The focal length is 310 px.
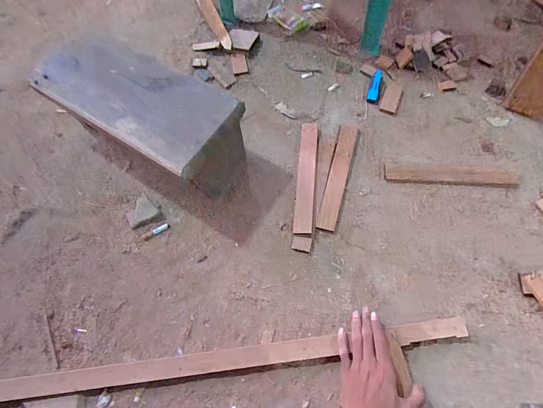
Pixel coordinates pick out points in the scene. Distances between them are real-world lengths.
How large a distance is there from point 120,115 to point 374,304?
54.6 cm

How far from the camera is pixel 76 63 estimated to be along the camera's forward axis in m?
0.580

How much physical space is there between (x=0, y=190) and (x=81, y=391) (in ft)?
1.522

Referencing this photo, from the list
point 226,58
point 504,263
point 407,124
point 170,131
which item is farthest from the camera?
point 226,58

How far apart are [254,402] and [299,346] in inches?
4.24

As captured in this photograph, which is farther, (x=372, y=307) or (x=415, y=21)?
(x=415, y=21)

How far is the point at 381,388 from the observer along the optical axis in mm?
447

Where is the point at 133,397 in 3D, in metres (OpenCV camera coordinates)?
(-0.216, 0.302, 0.488)

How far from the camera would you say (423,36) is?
0.765m

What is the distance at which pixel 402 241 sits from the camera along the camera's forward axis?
58.7 cm

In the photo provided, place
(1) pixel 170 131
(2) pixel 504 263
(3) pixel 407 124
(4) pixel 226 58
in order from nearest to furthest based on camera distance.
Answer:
(1) pixel 170 131 → (2) pixel 504 263 → (3) pixel 407 124 → (4) pixel 226 58

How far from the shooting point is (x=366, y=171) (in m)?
0.645

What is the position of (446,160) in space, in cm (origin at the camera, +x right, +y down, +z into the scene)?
(36.4, -9.0, 65.0)

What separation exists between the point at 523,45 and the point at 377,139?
1.564ft

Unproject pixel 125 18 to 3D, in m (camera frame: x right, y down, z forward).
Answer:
(-0.404, -0.513, 0.864)

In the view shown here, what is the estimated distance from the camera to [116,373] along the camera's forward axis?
49.8 cm

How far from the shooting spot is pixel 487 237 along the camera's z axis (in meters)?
0.586

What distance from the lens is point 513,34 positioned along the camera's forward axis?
2.594 ft

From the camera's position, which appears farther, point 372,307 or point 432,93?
point 432,93

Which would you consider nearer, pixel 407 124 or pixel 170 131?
pixel 170 131

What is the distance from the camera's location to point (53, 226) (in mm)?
644

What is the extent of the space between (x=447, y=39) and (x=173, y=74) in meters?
0.657

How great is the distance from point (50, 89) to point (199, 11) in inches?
19.10
